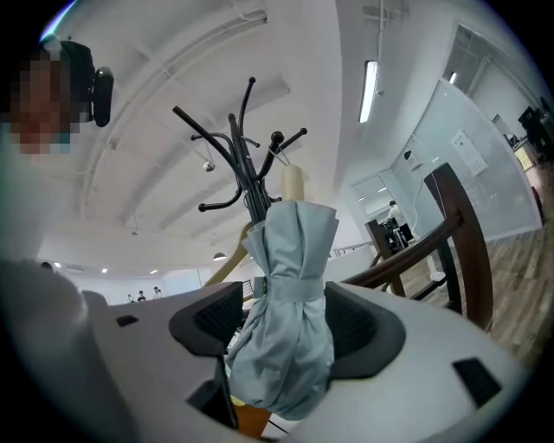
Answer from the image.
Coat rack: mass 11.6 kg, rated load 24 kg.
Question: The point at (348,182) is how far from the camera?
Answer: 313 cm

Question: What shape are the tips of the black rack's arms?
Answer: Rounded knobs

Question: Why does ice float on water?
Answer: Ice is less dense than liquid water because its molecules are spaced farther apart.

Question: For this image, determine the depth of the point at (393,180).
Answer: 274 cm

Question: quick q: the stand near (247,182) farther from cam than the point at (169,291)? Answer yes or no.
Answer: no

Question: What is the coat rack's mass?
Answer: 11.6 kg

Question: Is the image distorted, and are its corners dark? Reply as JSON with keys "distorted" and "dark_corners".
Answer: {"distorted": true, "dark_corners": true}

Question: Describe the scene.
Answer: A wide-angle view from a gripper shows a pale blue-grey piece of fabric bunched between black jaws. Behind it are a black coat rack and a dark wooden frame in a bright, white-ceilinged indoor space. A glass or white panel and a wood-look floor are on the right, with people in the background.

Question: checking depth order, the point at (203,175) or the bundled fabric near (290,260) nearer the camera?
Answer: the bundled fabric near (290,260)

